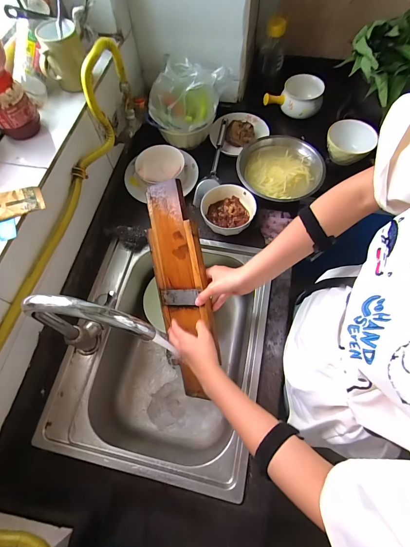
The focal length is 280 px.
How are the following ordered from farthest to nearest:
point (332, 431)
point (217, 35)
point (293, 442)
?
point (217, 35)
point (332, 431)
point (293, 442)

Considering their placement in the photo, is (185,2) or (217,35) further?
(217,35)

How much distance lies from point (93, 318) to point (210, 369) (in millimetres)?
209

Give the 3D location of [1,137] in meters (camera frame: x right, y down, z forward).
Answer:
(-0.421, -0.281, 0.586)

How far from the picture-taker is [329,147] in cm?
79.6

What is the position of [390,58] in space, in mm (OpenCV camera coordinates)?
(451, -522, 689)

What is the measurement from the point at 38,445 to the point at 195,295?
0.439m

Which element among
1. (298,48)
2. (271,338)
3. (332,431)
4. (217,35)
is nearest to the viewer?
(332,431)

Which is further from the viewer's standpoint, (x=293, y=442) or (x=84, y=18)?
(x=84, y=18)

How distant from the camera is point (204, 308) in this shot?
570 mm

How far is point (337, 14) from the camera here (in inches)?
34.08

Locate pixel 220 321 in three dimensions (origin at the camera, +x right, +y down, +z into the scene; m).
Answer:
(0.045, 0.137, 0.810)

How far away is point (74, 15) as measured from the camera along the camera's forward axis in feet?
2.097

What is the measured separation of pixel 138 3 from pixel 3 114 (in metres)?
0.498

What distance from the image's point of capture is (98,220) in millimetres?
778

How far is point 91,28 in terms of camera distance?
0.668 m

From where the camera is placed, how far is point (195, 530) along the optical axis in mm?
541

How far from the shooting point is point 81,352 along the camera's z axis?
0.643 m

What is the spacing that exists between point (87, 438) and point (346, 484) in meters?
0.503

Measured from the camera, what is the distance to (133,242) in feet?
2.436

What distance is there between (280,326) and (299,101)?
2.348ft

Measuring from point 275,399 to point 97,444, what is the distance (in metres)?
0.377

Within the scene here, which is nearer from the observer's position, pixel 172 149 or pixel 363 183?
pixel 363 183
